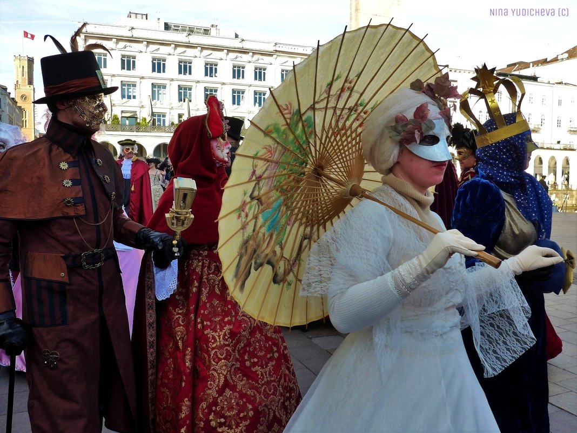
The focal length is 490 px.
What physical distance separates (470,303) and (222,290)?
1.36m

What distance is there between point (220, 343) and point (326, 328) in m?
2.82

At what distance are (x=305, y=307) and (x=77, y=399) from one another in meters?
1.08

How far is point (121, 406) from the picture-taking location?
238 centimetres

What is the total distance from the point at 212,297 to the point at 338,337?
256 centimetres

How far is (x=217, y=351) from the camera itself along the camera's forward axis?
253 cm

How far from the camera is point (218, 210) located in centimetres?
274

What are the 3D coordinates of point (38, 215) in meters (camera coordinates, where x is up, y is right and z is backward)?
(0.00, -1.07, -2.10)

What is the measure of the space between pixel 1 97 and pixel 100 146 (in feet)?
129

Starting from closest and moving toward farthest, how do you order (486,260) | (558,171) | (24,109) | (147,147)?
(486,260) → (147,147) → (558,171) → (24,109)

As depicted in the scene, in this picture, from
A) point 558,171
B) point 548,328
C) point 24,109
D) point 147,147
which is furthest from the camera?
point 24,109

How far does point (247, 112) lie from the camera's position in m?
45.6

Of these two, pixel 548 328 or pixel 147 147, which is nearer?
pixel 548 328

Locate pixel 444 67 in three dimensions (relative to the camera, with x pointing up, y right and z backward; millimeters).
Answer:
(584, 613, -1929)

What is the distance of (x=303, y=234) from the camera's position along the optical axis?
6.48ft

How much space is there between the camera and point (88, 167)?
7.59ft

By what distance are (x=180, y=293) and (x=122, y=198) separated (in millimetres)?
597

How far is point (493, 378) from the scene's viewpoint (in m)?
2.62

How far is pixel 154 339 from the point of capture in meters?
2.55

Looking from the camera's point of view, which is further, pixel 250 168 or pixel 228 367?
pixel 228 367

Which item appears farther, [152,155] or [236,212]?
[152,155]

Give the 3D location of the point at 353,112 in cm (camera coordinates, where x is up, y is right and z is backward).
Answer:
(40, 25, -189)

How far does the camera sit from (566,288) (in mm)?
2486
